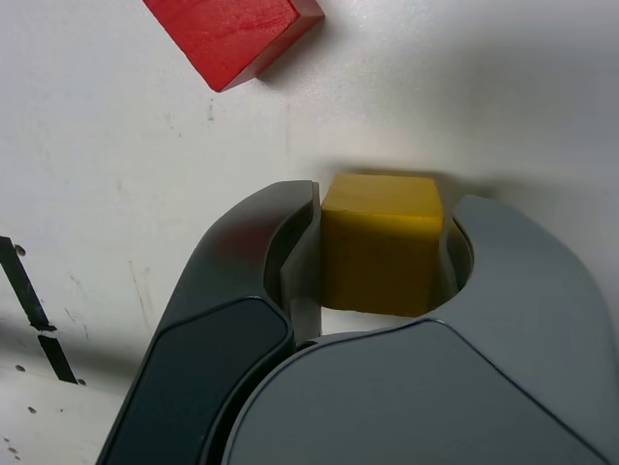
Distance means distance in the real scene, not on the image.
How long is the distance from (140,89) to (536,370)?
192 mm

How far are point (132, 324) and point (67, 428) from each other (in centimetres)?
20.8

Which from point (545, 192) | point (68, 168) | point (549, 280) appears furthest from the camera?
point (68, 168)

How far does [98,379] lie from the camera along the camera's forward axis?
0.324 meters

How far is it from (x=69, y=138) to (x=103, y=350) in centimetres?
17.7

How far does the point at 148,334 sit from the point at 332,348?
252 millimetres

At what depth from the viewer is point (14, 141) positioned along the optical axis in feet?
0.713

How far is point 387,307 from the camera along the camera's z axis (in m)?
0.123

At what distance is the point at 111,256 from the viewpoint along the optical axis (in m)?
0.245

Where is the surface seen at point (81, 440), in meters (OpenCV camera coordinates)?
(-0.234, 0.216, 0.389)

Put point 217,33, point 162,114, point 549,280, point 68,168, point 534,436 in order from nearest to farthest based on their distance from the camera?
1. point 534,436
2. point 549,280
3. point 217,33
4. point 162,114
5. point 68,168

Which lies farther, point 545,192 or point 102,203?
point 102,203

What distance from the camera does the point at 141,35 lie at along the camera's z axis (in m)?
0.169

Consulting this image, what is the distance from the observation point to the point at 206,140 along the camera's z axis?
0.187 meters

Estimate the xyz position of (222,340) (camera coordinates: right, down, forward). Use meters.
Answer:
(-0.015, 0.020, 0.069)

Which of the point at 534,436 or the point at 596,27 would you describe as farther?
the point at 596,27

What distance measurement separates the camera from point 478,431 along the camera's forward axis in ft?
0.167

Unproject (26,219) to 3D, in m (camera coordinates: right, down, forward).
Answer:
(-0.185, -0.009, 0.247)

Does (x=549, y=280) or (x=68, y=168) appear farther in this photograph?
(x=68, y=168)

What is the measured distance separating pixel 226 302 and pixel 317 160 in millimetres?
115

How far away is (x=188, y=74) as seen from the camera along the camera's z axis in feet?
0.565

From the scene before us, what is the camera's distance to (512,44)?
13.7 centimetres

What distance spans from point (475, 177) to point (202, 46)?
121 millimetres
